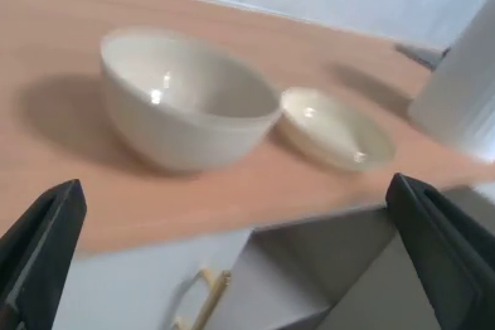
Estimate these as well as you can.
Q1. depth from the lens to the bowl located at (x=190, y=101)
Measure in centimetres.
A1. Depth: 36.7 cm.

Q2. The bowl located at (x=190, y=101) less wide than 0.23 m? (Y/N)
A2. Y

